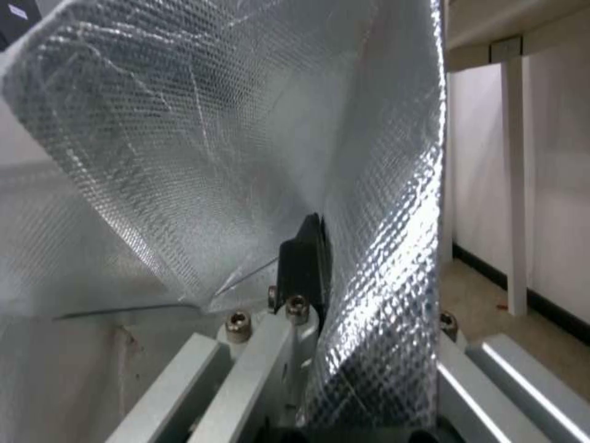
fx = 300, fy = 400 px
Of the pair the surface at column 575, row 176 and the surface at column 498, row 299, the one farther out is the surface at column 498, row 299.
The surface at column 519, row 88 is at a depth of 0.937 metres.
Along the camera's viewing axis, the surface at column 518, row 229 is 1.015 metres out.
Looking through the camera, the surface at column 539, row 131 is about 0.951 metres away.
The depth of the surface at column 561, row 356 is 0.873 metres.
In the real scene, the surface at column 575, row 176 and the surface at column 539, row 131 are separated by 0.155 metres, point to point.
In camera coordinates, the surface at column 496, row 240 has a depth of 1.206 metres.
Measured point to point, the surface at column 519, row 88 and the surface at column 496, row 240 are 0.473 metres apart.
